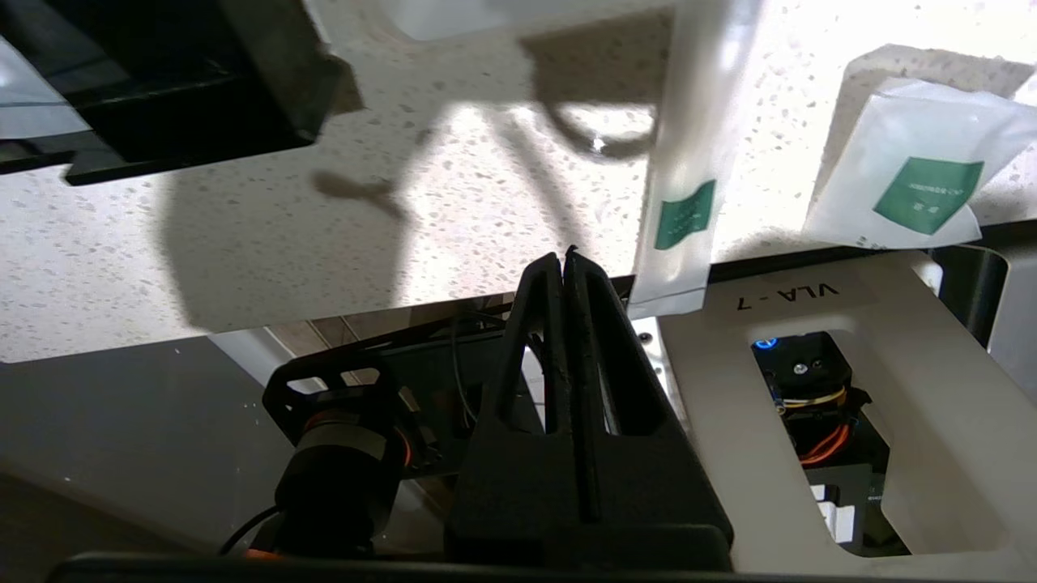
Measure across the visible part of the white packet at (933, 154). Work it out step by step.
Real size ≈ 6.7 cm
Opposite edges: (884, 247), (966, 92)
Apparent size = √((966 - 884)² + (247 - 92)²) = 175 px
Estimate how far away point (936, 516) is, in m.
0.255
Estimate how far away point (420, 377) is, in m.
0.419
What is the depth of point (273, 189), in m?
0.239
